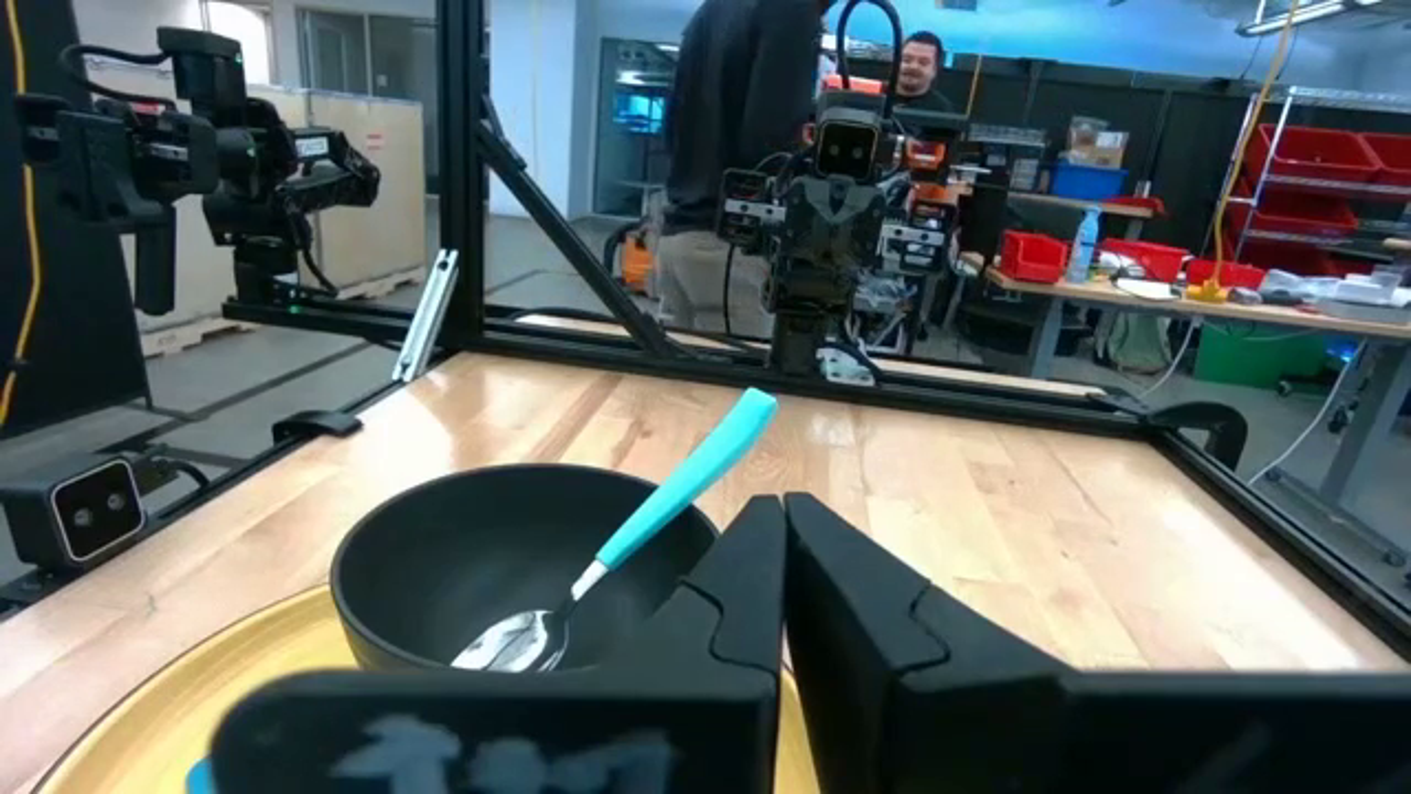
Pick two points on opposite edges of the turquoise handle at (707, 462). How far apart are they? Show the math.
Real size ≈ 10.7 cm
Edge pixels: (610, 568), (770, 395)
Size in the image = sqrt((770 - 610)^2 + (568 - 395)^2) = 236 px
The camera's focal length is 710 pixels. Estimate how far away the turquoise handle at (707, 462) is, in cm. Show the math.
Distance from the camera = focal length * real size / size in the image = 710 * 10.7 / 236 = 32.2 cm
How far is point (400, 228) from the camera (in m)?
3.994
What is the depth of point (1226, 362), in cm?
380.5
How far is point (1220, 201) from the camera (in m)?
3.631
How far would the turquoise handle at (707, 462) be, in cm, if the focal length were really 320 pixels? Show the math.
Distance from the camera = focal length * real size / size in the image = 320 * 10.7 / 236 = 14.5 cm
